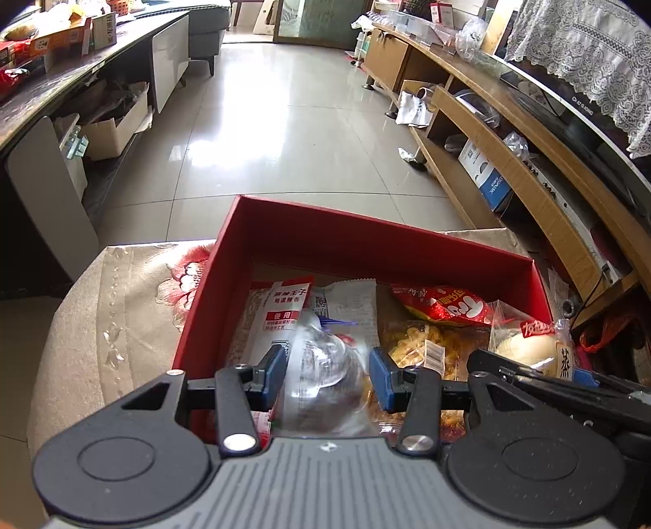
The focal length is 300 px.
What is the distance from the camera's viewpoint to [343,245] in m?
0.251

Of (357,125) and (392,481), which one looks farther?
(357,125)

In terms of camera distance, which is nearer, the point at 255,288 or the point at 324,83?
the point at 255,288

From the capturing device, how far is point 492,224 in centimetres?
65.0

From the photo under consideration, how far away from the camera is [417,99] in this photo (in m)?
0.873

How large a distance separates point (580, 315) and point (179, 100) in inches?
58.76

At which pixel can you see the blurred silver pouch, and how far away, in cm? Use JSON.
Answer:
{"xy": [322, 379], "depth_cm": 17.0}

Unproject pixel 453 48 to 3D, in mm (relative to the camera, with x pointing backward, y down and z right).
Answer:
(-772, -841, 445)

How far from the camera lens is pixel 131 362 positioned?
0.198 metres

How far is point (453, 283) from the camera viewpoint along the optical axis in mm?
276

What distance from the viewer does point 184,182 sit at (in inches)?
27.94

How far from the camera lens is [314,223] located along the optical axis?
23.8cm

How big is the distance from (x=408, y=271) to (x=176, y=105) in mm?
1211

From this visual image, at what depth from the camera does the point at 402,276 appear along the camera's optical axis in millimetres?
272

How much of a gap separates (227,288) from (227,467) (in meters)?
0.182

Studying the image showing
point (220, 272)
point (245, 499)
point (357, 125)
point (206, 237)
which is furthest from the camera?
point (357, 125)

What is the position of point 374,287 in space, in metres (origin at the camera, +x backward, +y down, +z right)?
(-0.252, 0.004, 0.038)

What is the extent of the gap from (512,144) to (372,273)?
0.516 meters
